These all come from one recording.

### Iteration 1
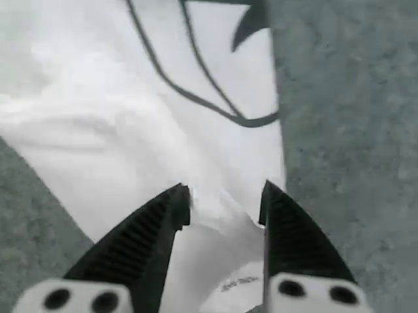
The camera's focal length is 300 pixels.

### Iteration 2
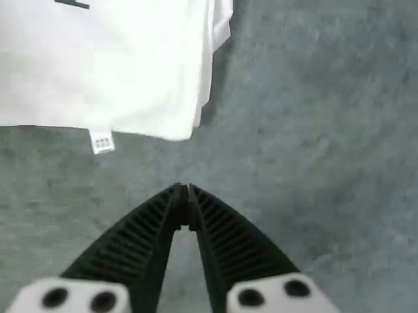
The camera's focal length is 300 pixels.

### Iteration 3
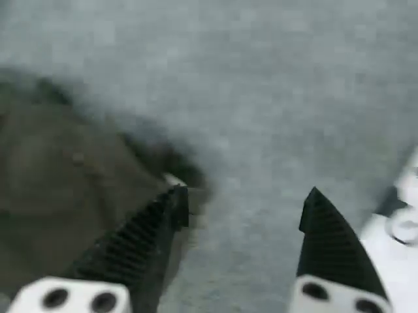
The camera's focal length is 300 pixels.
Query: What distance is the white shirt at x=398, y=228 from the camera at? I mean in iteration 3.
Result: 0.209 m
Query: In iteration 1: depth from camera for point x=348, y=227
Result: 0.204 m
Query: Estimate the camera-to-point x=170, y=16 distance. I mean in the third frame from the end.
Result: 0.133 m
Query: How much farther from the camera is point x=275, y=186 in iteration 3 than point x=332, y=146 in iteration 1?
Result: 0.036 m
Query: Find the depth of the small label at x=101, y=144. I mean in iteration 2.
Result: 0.225 m
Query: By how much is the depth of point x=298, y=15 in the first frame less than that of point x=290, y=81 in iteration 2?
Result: 0.070 m
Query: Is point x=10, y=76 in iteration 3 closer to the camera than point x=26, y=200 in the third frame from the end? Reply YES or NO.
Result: NO
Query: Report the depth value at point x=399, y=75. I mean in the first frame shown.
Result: 0.163 m
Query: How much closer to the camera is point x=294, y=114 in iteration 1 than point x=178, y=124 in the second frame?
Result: 0.047 m
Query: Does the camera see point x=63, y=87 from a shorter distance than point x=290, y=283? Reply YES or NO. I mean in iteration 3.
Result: YES
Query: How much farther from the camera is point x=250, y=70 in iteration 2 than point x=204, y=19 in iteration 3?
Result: 0.028 m
